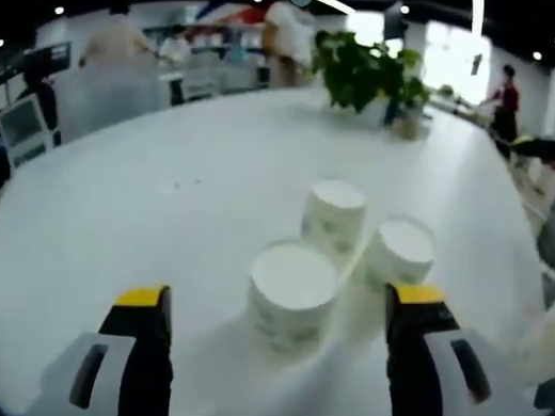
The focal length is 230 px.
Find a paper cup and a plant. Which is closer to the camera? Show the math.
Paper cup: pixel (332, 219), depth ≈ 17.8 cm
Plant: pixel (361, 73), depth ≈ 51.1 cm
Depths: 17.8 < 51.1
Answer: paper cup
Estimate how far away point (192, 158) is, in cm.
42.4
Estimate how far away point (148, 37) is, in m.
3.264
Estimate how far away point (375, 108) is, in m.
0.609
